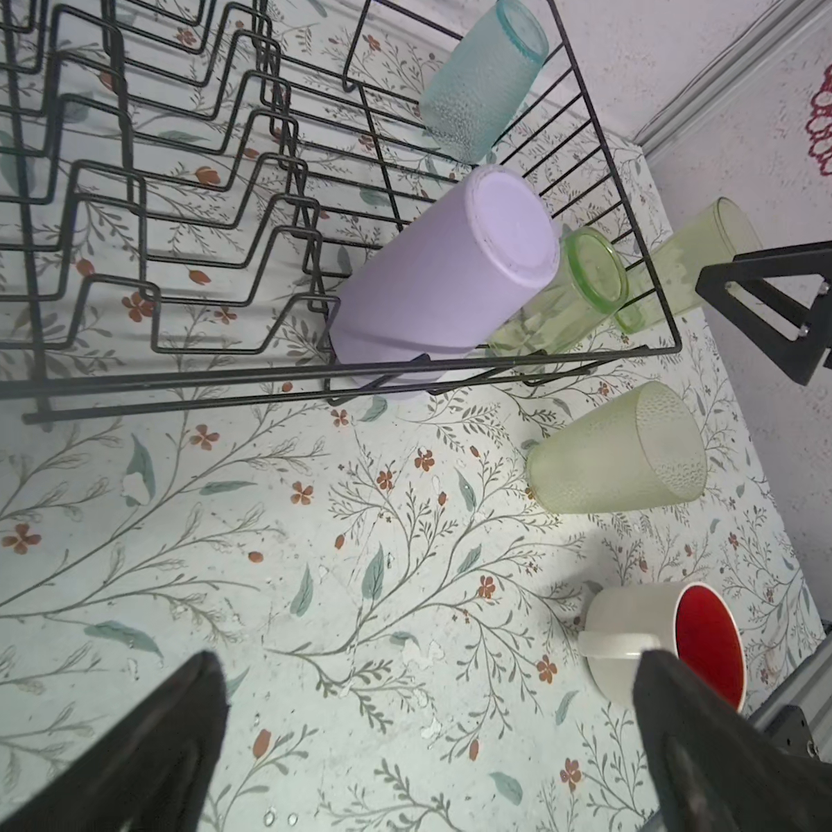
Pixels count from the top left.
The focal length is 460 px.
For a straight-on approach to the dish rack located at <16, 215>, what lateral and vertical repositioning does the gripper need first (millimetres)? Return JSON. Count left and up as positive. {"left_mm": 220, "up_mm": 65}
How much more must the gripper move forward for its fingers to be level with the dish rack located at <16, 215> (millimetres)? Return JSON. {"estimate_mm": 206}
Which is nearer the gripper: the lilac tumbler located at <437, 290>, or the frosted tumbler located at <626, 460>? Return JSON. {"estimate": "lilac tumbler"}
